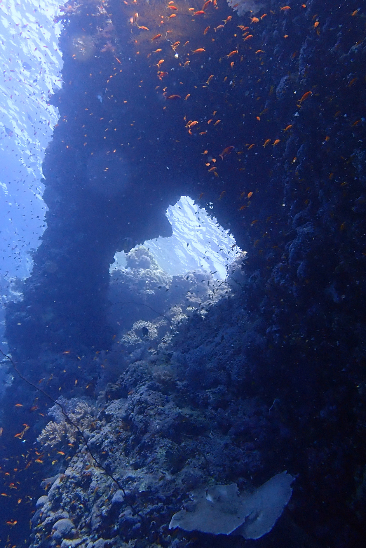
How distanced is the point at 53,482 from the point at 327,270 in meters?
7.29

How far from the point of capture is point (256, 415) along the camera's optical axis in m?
6.06

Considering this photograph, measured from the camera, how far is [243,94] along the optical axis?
25.1ft

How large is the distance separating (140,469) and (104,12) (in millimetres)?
12960

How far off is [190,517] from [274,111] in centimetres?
740

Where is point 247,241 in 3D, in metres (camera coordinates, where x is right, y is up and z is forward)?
(2.02, 1.09, 9.60)

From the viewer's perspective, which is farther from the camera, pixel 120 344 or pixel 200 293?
pixel 200 293

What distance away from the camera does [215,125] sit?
840 cm

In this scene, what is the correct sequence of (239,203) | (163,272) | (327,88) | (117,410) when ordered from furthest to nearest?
(163,272) → (239,203) → (117,410) → (327,88)

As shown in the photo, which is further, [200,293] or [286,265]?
[200,293]

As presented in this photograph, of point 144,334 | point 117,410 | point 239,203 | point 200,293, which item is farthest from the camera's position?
point 200,293

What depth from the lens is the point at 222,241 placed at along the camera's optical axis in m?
35.5

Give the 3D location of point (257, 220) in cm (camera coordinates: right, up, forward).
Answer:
(192, 146, 790)

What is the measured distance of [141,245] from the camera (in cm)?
2163

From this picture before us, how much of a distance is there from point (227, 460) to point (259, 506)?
1004 mm

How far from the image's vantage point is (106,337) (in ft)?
41.8

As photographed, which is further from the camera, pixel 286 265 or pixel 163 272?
pixel 163 272

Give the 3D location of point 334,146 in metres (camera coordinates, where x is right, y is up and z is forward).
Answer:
(2.40, 2.06, 4.68)

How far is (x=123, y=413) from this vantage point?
7306 mm

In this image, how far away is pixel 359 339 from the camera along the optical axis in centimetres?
440

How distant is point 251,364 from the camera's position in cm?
667

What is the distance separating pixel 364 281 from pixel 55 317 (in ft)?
36.7

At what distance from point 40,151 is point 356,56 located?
104 ft
